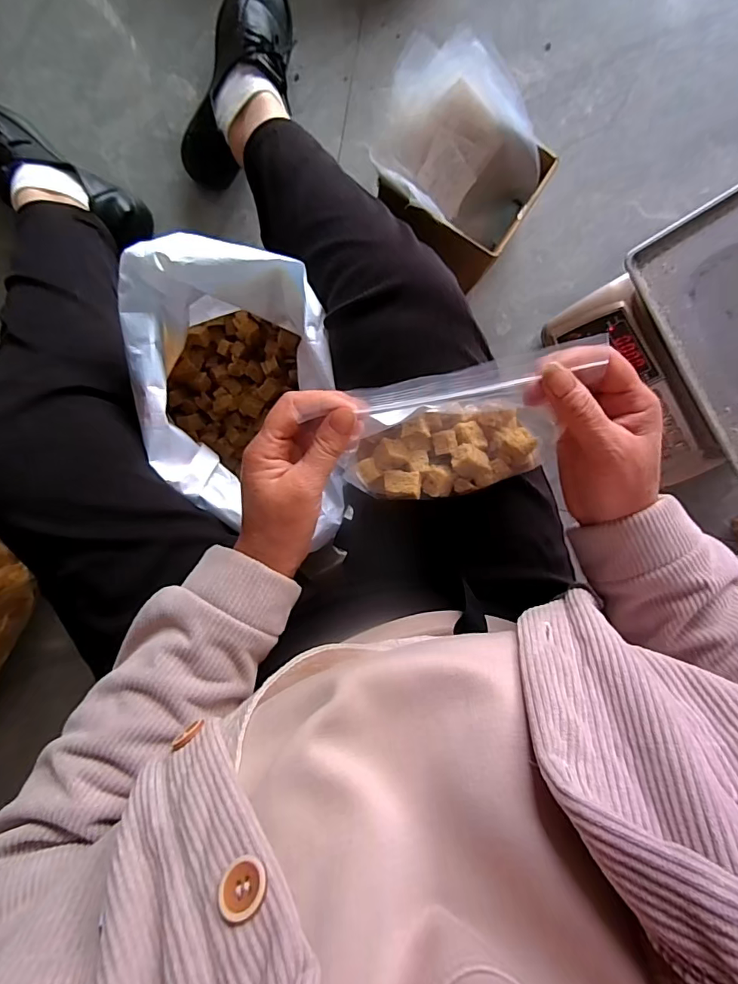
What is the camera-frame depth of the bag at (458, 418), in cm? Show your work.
Opposite edges: (358, 418), (609, 363)
True size parallel to the image plane ≈ 18.5 cm
Size in pixels = √((609 − 358)² + (418 − 363)²) = 257 px
Focal length ≈ 470 px
Distance = focal length × true size / size in pixels = 470 × 18.5 / 257 = 33.8 cm
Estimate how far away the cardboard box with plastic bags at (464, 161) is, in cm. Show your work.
Opposite edges: (394, 70), (525, 215)
True size parallel to the image plane ≈ 24.6 cm
Size in pixels = √((525 − 394)² + (215 − 70)²) = 195 px
Distance = focal length × true size / size in pixels = 470 × 24.6 / 195 = 59.3 cm
